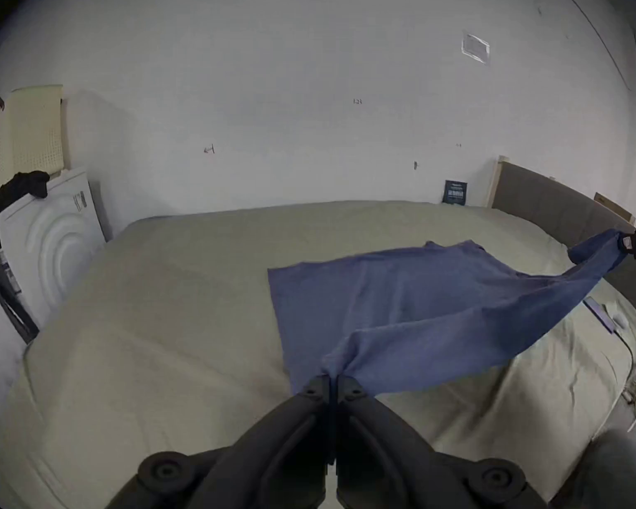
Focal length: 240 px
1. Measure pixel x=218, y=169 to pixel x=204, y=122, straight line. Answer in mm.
approx. 222 mm
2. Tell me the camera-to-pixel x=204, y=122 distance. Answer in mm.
approx. 839 mm
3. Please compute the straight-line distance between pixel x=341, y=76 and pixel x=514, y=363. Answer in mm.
approx. 1144 mm
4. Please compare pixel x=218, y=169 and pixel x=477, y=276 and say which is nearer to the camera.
pixel x=477, y=276
